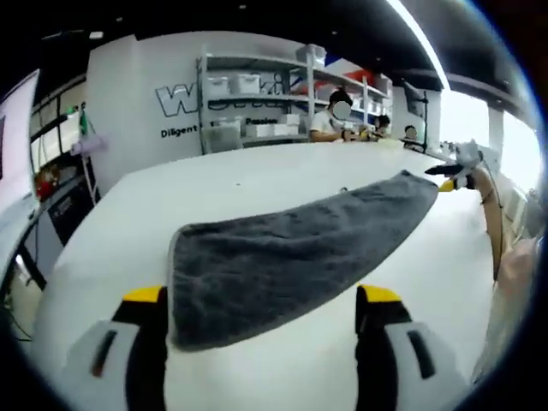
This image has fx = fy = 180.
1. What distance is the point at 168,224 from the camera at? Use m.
0.297
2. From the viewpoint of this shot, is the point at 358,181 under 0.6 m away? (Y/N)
Y
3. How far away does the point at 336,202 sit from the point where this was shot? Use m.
0.319
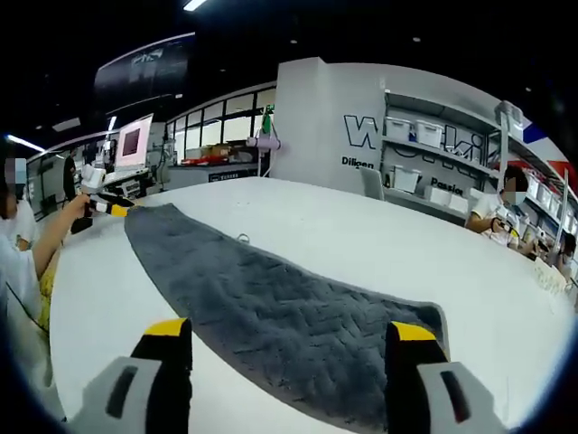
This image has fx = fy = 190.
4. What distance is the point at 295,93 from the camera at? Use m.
2.274
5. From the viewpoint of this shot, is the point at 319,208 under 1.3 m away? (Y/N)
Y
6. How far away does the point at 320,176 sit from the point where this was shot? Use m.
2.635
